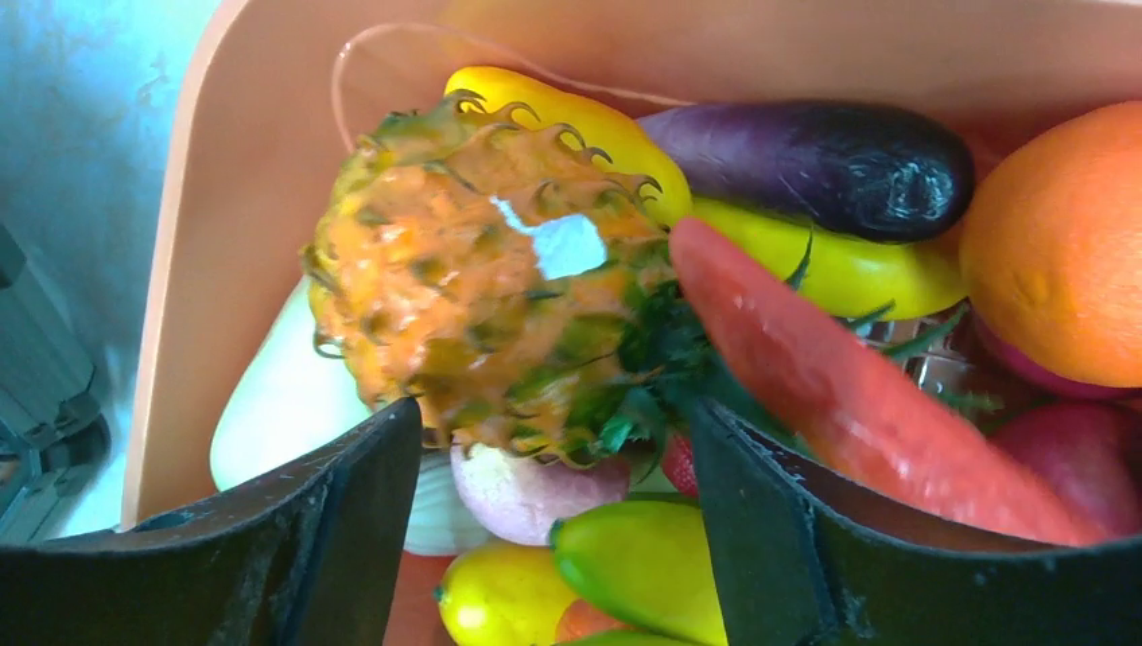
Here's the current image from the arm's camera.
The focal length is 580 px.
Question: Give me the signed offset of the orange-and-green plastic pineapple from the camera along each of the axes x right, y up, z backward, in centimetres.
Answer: (-2.4, 0.6, -12.4)

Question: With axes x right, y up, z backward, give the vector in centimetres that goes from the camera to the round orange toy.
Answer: (12.3, 1.8, -14.3)

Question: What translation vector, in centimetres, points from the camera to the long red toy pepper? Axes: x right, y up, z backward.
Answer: (5.3, -1.3, -12.2)

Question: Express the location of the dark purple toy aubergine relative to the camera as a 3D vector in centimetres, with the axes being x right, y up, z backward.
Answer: (8.2, 5.4, -19.0)

